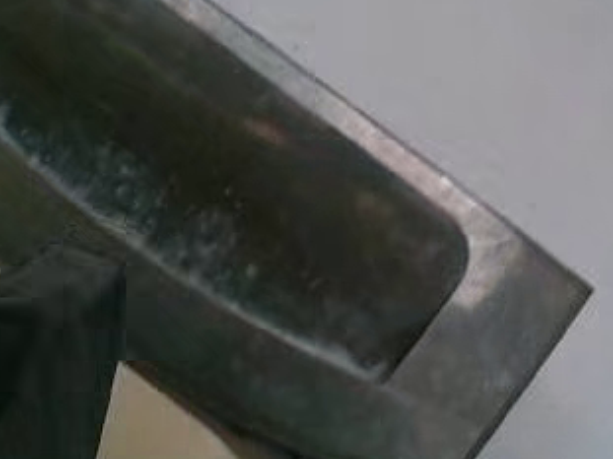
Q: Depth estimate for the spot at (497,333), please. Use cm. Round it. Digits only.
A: 41
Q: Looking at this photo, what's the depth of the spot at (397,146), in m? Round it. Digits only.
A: 0.41
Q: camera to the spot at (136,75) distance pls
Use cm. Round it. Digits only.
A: 42
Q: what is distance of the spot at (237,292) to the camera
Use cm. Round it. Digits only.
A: 42
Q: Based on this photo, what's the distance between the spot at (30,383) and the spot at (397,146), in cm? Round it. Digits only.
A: 36
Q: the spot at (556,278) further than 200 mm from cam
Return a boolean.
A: True
